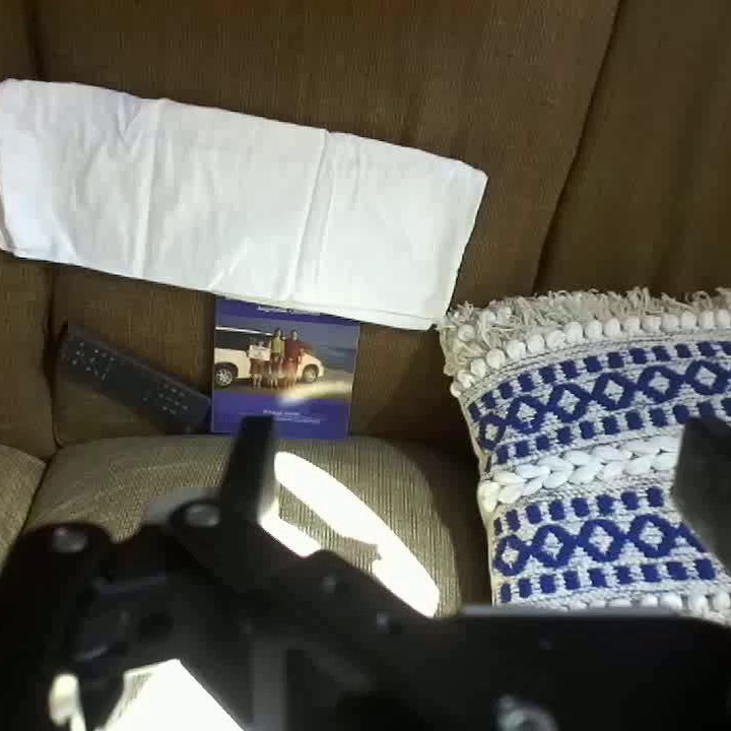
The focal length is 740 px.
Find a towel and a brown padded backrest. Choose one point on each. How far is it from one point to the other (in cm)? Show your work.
Towel: at (230, 204), depth ≈ 74.1 cm
Brown padded backrest: at (452, 77), depth ≈ 70.1 cm
Difference across the image ≈ 24.1 cm
Depth difference = 74.1 − 70.1 = 4.0 cm
Total distance = √(difference across the image² + depth difference²) = √(24.1² + 4.0²) = 24.4 cm
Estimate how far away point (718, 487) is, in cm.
14.3
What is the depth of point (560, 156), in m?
0.738
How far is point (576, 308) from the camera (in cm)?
75.4
